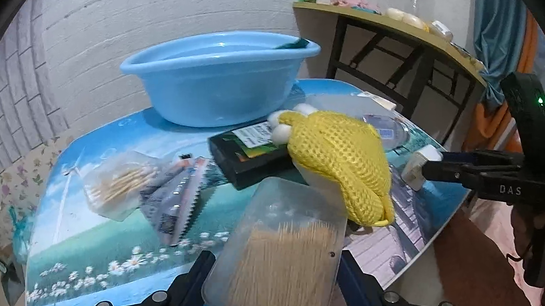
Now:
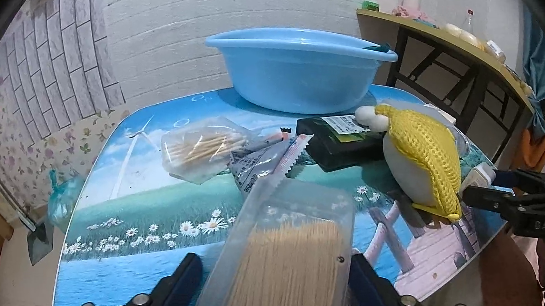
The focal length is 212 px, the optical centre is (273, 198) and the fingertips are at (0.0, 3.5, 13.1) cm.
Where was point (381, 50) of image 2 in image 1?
[299, 46]
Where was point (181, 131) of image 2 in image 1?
[98, 172]
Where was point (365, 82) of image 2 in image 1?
[285, 82]
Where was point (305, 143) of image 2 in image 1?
[204, 169]
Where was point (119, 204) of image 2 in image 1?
[61, 249]
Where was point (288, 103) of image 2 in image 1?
[206, 117]
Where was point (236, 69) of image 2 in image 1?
[153, 92]
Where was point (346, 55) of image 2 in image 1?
[258, 61]
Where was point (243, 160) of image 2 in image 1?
[150, 200]
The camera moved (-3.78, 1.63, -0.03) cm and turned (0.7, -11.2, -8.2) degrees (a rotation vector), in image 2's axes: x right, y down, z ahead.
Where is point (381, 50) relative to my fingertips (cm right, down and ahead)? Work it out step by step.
Same point in image 1: (299, 46)
Lens distortion: too large to triangulate
Estimated depth ~ 16.2 cm
Right of the camera ~ 11.5 cm
Down from the camera ~ -15.8 cm
From the fingertips = (right, down, depth) - fingertips = (11.5, -15.8, 16.2) - (0.0, 3.5, 13.1) = (11.5, -19.3, 3.1) cm
Would closing now pinch that exact spot? no
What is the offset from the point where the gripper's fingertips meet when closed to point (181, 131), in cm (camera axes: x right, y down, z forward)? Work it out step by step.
Same point in image 1: (98, 172)
Lens distortion: too large to triangulate
Estimated depth ~ 15.8 cm
Right of the camera ~ -7.6 cm
Down from the camera ~ -5.6 cm
From the fingertips = (right, down, depth) - fingertips = (-7.6, -5.6, 15.8) - (0.0, 3.5, 13.1) = (-7.6, -9.1, 2.7) cm
Would closing now pinch that exact spot? no
